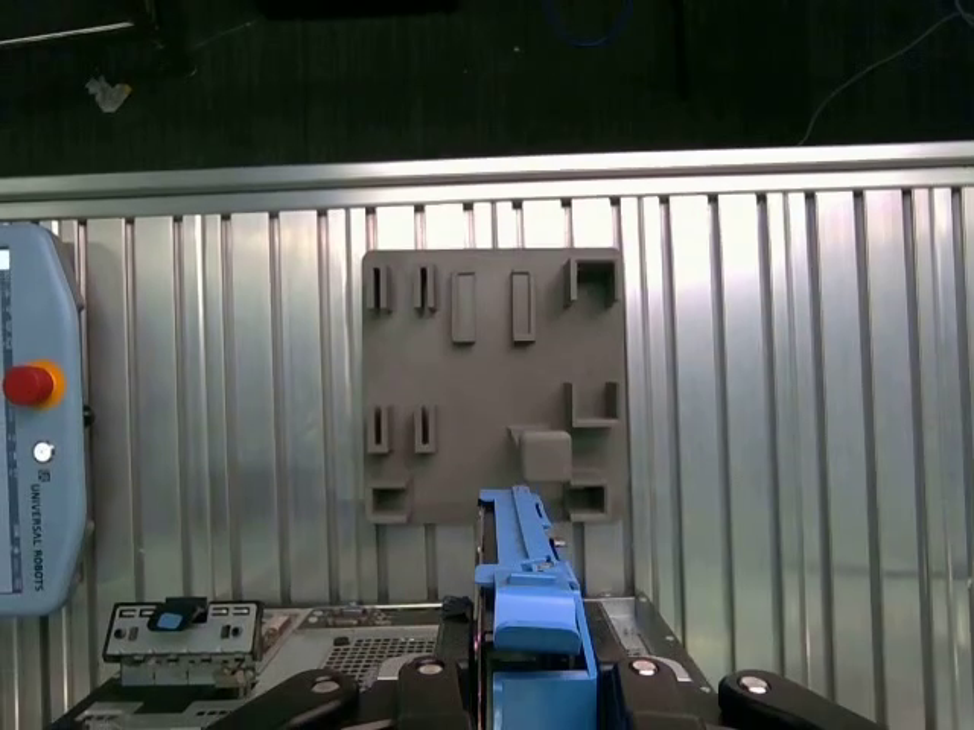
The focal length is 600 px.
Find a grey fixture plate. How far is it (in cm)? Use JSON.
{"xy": [495, 382], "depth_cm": 47.6}
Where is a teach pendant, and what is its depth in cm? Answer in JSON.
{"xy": [31, 441], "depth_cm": 44.3}
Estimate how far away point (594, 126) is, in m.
1.30
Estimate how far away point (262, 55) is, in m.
1.31
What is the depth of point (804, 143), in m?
1.33
